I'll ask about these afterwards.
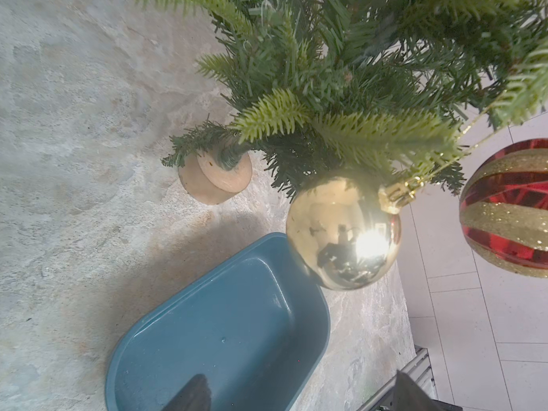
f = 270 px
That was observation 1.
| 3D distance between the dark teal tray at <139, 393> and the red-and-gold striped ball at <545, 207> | 33 centimetres |
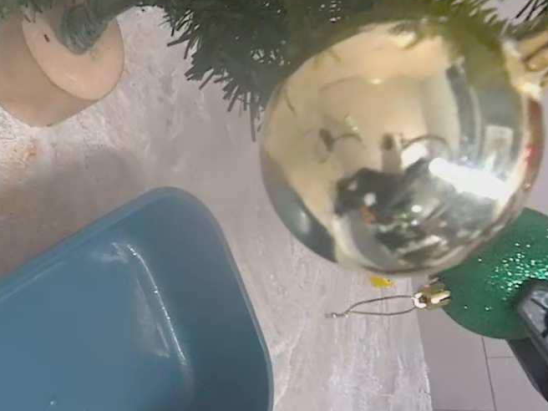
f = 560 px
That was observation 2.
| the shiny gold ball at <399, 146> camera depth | 12 centimetres |
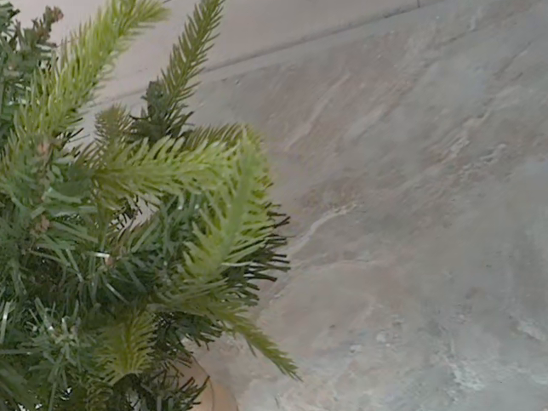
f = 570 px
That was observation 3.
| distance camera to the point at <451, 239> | 45 centimetres |
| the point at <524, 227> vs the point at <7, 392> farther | the point at <524, 227> |
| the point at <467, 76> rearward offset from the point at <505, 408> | 13 centimetres |
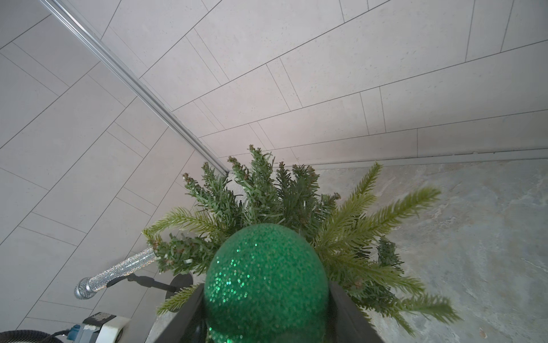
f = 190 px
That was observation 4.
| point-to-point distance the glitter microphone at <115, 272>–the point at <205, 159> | 49 centimetres |
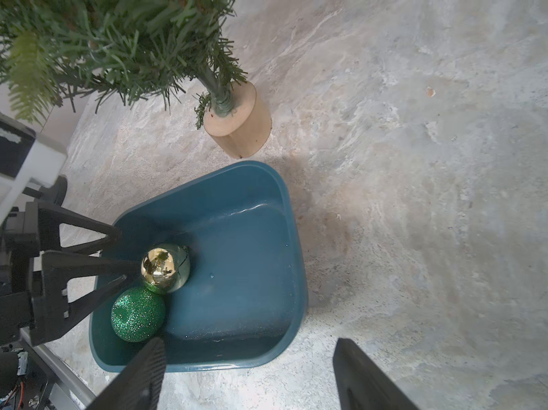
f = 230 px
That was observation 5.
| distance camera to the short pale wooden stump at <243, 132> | 28 centimetres |
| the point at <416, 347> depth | 18 centimetres |
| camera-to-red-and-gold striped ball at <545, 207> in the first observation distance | 12 centimetres |
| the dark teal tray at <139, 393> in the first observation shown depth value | 25 centimetres |
